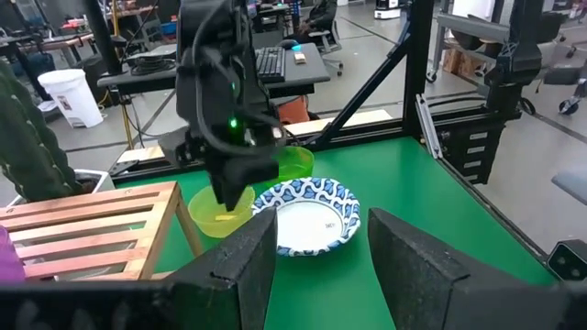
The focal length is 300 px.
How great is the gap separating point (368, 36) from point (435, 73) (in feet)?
7.164

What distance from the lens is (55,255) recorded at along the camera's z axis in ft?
0.914

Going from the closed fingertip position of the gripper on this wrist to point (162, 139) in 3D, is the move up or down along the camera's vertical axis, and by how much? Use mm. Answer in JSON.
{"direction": "up", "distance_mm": 53}

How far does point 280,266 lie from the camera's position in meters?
0.441

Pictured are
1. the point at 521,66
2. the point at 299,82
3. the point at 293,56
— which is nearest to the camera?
the point at 521,66

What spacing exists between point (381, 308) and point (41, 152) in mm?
476

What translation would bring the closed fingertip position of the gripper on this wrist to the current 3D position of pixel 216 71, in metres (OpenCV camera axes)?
(-0.090, -0.116, 0.190)

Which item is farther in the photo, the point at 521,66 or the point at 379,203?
the point at 521,66

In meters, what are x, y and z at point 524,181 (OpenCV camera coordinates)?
(1.433, 0.089, 1.847)

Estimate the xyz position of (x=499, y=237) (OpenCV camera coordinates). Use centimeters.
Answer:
(30.1, 10.4, 43.5)

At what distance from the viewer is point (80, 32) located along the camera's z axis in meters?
4.104

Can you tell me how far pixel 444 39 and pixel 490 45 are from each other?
2.518 feet

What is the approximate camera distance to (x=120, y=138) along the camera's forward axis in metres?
2.925

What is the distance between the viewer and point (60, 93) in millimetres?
3004

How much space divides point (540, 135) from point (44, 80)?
4.539 meters

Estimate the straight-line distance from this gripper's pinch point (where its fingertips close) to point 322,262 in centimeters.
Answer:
35.0

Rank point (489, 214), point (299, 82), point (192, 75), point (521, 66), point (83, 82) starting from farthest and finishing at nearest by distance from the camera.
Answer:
point (83, 82)
point (299, 82)
point (521, 66)
point (489, 214)
point (192, 75)

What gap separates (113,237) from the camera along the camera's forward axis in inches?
11.26

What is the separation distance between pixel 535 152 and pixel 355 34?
3797 millimetres

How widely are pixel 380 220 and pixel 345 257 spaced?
14.58 inches

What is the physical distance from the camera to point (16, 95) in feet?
1.176

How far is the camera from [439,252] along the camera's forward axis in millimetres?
71

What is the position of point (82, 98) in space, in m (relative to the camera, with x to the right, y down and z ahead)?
(-2.273, -0.737, 3.121)

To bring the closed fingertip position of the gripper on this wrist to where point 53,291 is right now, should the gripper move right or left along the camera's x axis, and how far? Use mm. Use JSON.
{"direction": "left", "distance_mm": 39}

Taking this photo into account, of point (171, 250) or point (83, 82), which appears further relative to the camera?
point (83, 82)

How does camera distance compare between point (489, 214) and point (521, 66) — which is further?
point (521, 66)

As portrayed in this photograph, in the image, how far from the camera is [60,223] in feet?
1.069
